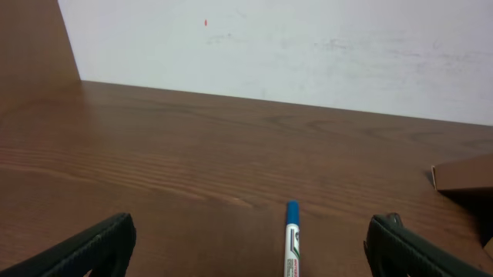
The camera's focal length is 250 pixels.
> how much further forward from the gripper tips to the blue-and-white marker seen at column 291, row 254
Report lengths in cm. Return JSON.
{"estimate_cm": 10.4}
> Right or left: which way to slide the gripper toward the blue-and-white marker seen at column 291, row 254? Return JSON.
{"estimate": "right"}
